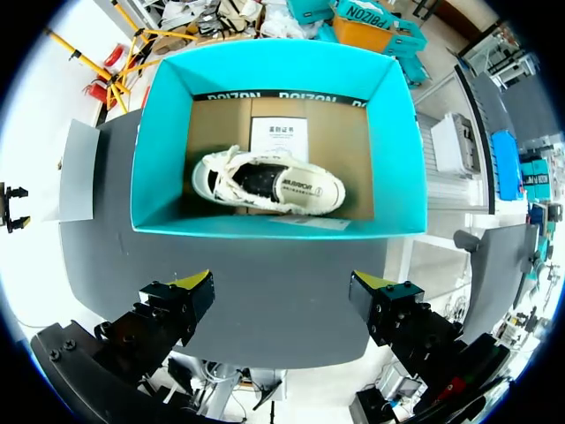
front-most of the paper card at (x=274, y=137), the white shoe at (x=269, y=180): white shoe
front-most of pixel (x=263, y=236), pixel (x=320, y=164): pixel (x=263, y=236)
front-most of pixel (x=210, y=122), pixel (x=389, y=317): pixel (x=389, y=317)
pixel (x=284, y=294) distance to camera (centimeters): 35.0
